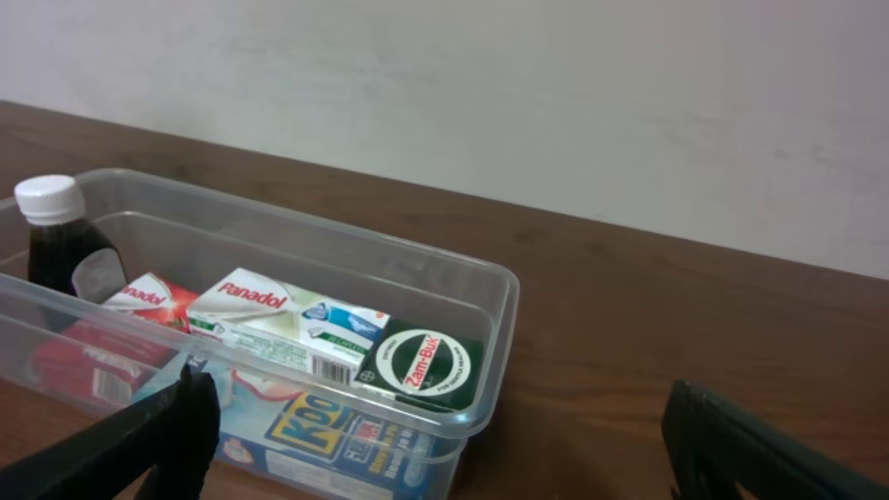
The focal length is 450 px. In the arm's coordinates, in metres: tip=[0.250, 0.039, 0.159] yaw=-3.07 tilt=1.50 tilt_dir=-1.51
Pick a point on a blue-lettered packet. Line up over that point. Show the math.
Blue-lettered packet: at (327, 422)
Spot straight below the gripper: below the image
Error right in the image ≈ -0.045 m
Error up in the image ≈ 0.080 m
Image right, in the arm's axes = (cos(yaw), sin(yaw)) = (cos(-3.07), sin(-3.07)) = (-0.997, -0.072)
Image up, in the arm's axes = (-sin(yaw), cos(yaw)) = (0.072, -0.997)
Move = error right × image right + error up × image up = -0.045 × (-0.997, -0.072) + 0.080 × (0.072, -0.997) = (0.051, -0.077) m
Goal = tip + move = (0.250, 0.039) + (0.051, -0.077) = (0.301, -0.038) m
Length of the move = √(0.051² + (-0.077)²) = 0.092 m
Lined up before moving (within 0.02 m)? 0.092 ≥ 0.02, so no
